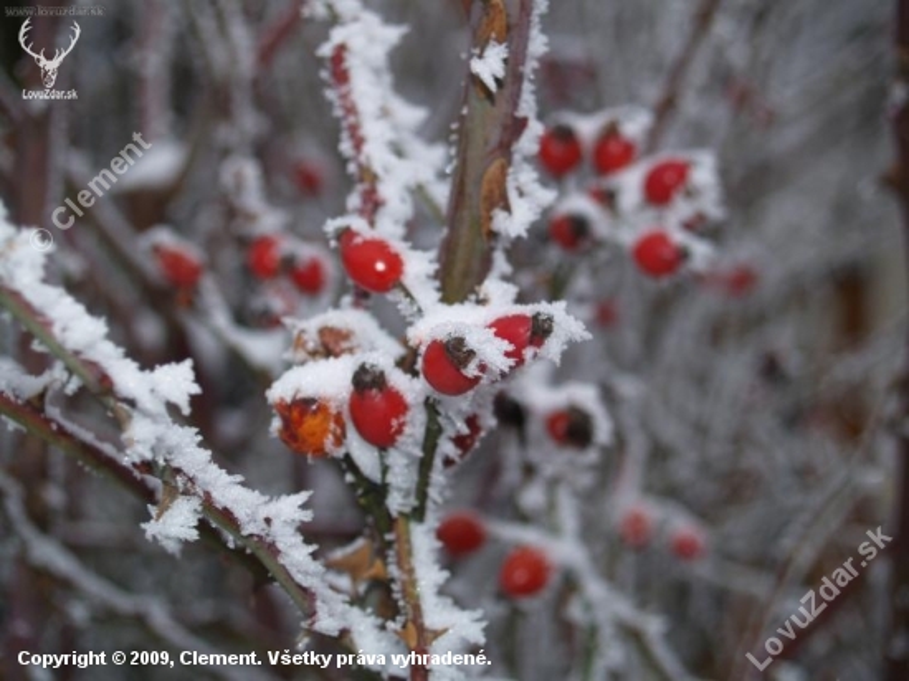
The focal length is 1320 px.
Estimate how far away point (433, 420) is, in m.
0.266
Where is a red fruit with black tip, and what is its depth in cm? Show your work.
Location: (377, 407)
Endpoints: (362, 364), (389, 447)
Apparent size = sqrt((389 - 362)^2 + (447 - 364)^2) = 87 px
Real size ≈ 1.7 cm
Distance from the camera = focal length * real size / apparent size = 1320 * 1.7 / 87 = 25.8 cm
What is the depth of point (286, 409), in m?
0.262
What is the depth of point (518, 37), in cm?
26.1
